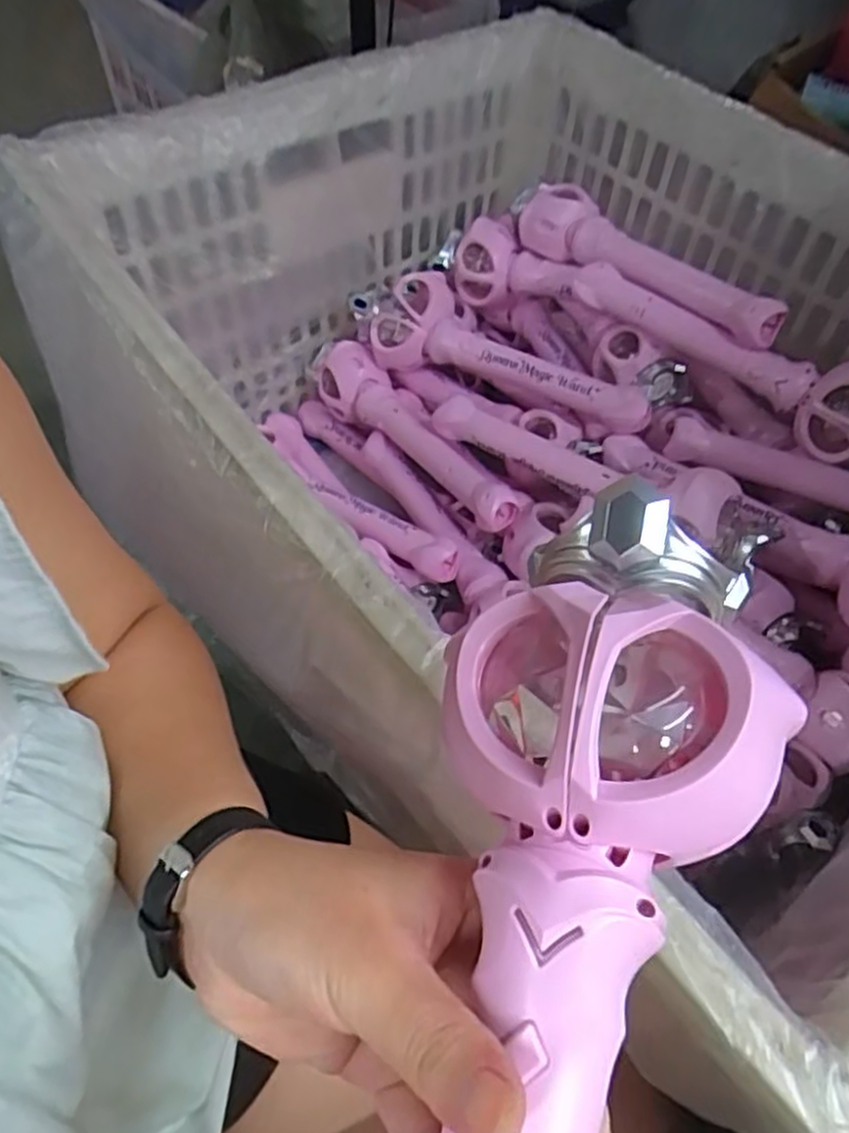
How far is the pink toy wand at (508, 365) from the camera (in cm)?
84.6
